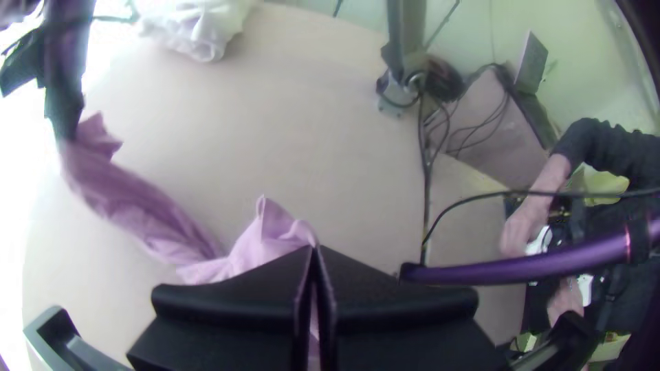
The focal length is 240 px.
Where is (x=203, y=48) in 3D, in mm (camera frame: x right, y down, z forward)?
(-207, -268, 356)

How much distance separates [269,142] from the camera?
0.36 meters

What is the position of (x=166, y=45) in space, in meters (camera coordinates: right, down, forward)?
(-0.300, -0.296, 0.349)

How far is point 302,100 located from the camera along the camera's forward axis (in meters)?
0.40

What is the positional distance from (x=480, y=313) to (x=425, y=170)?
319 millimetres

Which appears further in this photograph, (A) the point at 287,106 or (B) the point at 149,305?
(A) the point at 287,106

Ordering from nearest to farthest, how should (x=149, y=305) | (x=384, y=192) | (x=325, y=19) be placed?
(x=149, y=305) → (x=384, y=192) → (x=325, y=19)

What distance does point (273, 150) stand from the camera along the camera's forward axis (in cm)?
35.4

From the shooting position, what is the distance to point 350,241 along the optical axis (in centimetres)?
33.4

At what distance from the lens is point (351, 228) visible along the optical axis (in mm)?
341

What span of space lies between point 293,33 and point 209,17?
220 mm

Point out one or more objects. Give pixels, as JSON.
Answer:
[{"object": "shirt", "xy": [265, 240]}]

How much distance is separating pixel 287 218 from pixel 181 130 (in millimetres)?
304

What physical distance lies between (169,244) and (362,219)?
0.27 meters

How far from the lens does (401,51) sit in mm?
290

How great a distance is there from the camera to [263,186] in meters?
0.33

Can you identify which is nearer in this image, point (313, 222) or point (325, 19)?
point (313, 222)

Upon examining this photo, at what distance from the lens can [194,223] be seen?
0.28 metres
